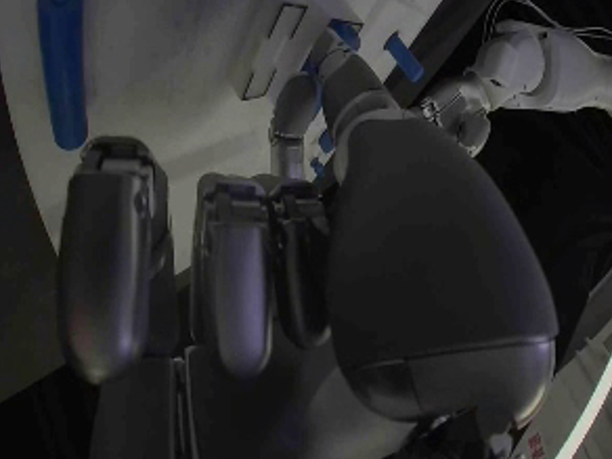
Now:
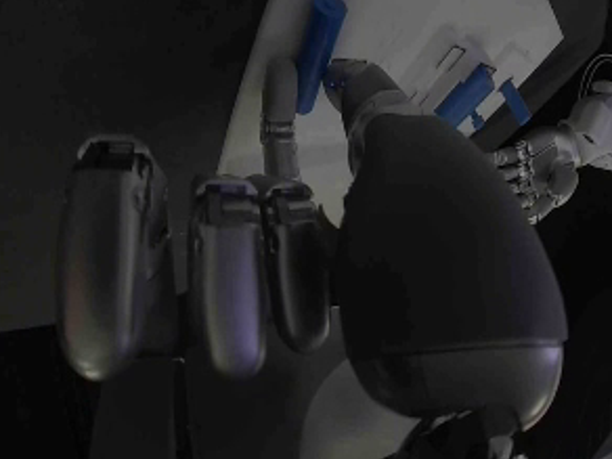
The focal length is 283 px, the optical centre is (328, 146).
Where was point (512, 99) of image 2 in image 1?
[402, 58]
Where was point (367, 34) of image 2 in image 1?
[153, 16]
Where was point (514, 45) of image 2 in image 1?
out of view
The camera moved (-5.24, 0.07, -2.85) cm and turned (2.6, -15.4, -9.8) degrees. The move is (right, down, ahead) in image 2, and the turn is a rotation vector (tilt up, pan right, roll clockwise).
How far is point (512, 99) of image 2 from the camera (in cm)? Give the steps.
Same point in image 1: (402, 58)
Lens distortion: too large to triangulate
Estimated depth ≈ 26.5 cm
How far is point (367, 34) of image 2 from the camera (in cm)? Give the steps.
Same point in image 1: (153, 16)
Lens distortion: too large to triangulate
Estimated depth ≈ 13.7 cm
